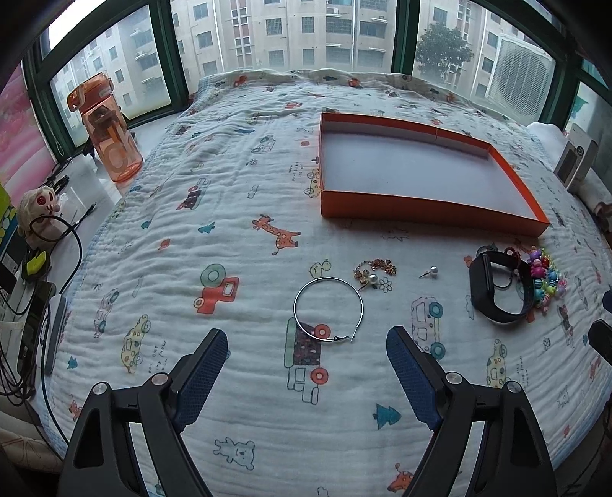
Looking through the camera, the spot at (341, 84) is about 44 cm away.
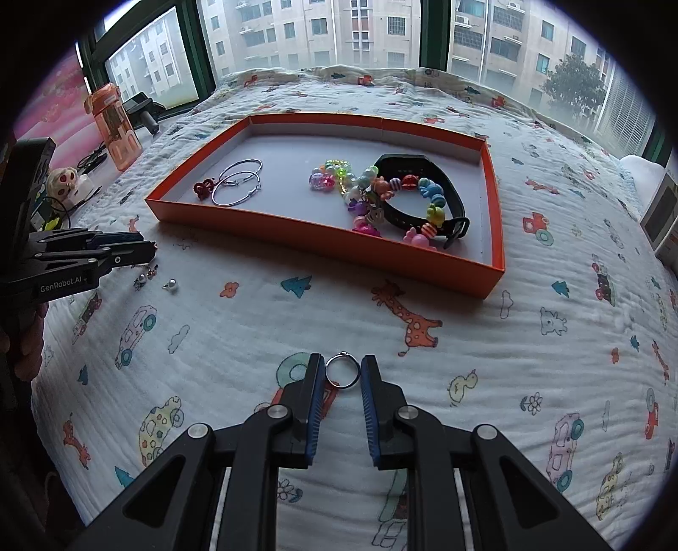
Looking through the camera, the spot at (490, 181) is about 18 cm away.
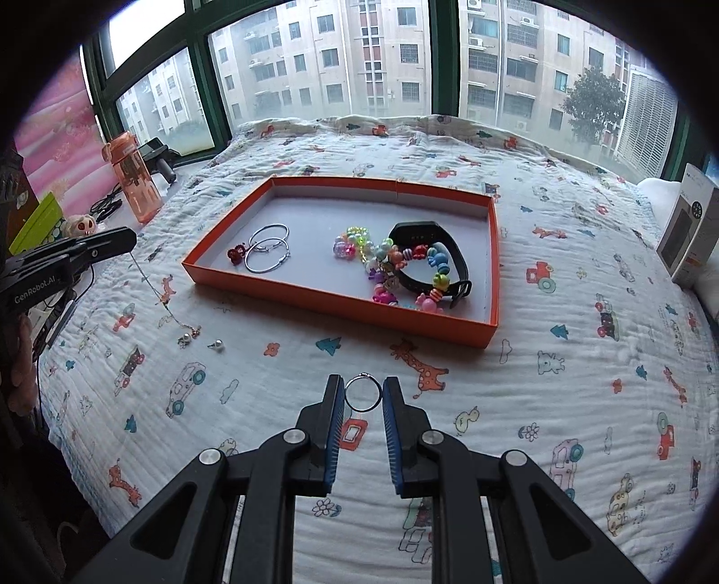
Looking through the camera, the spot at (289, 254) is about 28 cm away.
